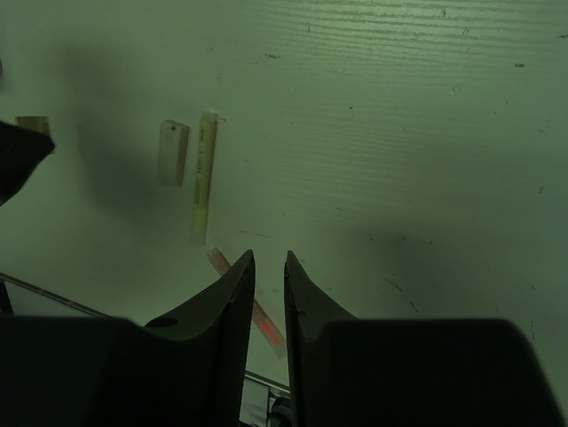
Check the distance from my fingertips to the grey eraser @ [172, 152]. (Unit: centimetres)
18.0 cm

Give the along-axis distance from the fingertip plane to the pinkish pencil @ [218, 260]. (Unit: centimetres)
8.8 cm

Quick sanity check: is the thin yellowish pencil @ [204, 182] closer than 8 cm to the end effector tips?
no

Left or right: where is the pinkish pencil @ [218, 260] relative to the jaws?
left

